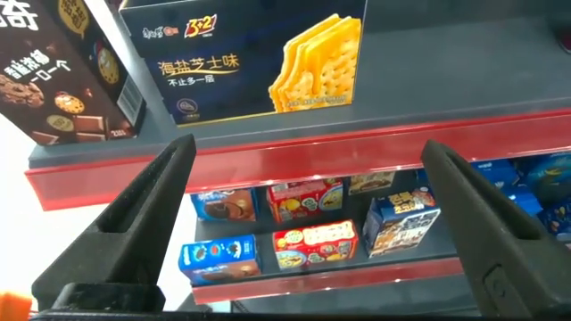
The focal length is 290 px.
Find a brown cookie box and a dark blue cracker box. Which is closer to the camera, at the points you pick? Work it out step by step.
Brown cookie box: at (72, 102), depth ~ 21.1 cm
Dark blue cracker box: at (217, 261), depth ~ 49.1 cm
Compare the depths: 21.1 < 49.1
Closer to the camera: brown cookie box
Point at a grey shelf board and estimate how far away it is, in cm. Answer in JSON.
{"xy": [478, 69], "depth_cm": 26.5}
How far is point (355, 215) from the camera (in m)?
0.612
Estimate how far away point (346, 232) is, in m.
0.511
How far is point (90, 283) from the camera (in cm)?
6.3
